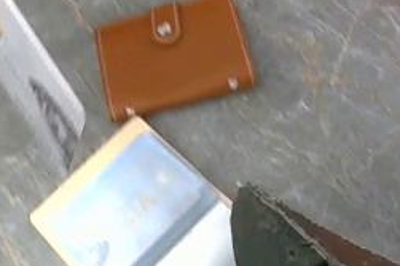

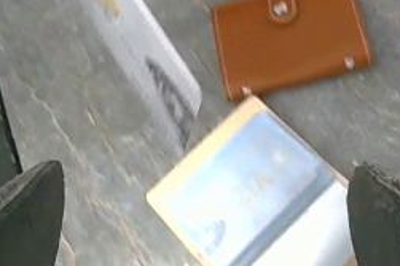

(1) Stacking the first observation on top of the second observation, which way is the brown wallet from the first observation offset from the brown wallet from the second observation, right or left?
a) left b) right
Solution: a
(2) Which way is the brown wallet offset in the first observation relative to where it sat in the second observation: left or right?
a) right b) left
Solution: b
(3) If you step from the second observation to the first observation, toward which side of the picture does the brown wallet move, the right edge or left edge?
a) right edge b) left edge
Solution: b
